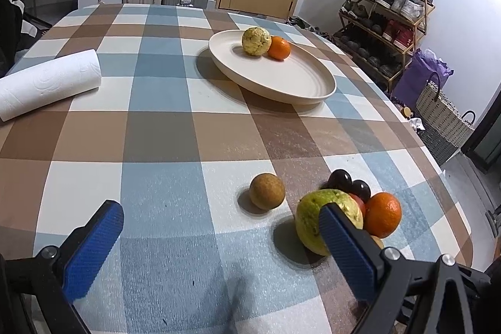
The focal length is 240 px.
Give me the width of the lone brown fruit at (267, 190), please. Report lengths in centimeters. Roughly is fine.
3 cm

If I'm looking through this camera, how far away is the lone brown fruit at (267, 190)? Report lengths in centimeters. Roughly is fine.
19 cm

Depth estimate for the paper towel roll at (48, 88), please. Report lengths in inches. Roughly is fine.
8 in

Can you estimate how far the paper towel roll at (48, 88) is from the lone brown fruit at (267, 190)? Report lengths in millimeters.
253 mm

